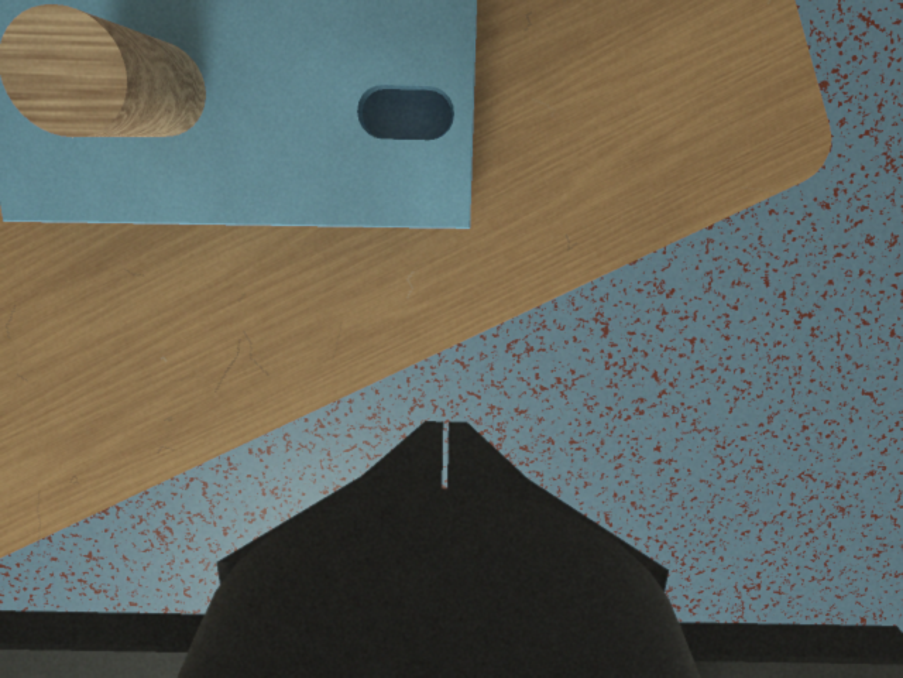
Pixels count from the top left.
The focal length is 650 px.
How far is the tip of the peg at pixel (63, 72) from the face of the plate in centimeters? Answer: 4.8 cm.
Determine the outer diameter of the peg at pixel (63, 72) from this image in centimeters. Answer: 2.3 cm.
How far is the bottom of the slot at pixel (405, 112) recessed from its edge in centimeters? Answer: 1.6 cm.
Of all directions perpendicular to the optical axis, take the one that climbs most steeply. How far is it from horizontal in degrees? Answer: 18 deg.
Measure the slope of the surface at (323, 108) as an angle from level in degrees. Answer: 0 deg.
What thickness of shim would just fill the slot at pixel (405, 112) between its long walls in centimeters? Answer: 1.4 cm.
